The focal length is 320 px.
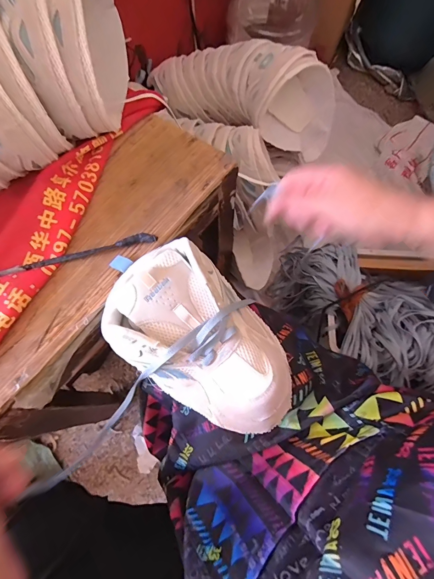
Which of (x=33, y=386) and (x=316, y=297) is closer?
(x=33, y=386)

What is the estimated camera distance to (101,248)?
1.204ft

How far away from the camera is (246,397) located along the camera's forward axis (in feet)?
1.027

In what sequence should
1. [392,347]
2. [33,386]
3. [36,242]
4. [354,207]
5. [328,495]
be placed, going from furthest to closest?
[392,347]
[36,242]
[33,386]
[354,207]
[328,495]

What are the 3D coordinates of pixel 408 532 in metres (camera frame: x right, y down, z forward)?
(0.100, 0.126, 0.165)

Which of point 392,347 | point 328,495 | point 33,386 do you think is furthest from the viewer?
point 392,347

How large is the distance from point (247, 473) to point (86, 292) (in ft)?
0.890

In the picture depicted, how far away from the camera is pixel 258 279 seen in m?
0.701

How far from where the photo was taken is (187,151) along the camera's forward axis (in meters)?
0.421

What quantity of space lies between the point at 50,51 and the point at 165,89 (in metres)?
0.423

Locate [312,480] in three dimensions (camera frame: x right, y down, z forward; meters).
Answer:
(0.079, 0.158, 0.263)

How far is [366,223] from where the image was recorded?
30.2 centimetres

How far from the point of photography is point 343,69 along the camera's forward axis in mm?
1058

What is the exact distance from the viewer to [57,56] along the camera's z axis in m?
0.300

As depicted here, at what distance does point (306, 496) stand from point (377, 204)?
0.255 metres

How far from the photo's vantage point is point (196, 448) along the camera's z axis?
36.7 centimetres

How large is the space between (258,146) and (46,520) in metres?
0.613

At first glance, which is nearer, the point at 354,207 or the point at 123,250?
the point at 354,207

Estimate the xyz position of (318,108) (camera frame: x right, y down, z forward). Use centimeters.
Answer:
(21.5, -38.3, 67.3)

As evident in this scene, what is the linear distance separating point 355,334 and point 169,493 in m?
0.441

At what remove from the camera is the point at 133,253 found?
37.6cm

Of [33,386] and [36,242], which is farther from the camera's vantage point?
[36,242]

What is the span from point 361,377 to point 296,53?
571 millimetres
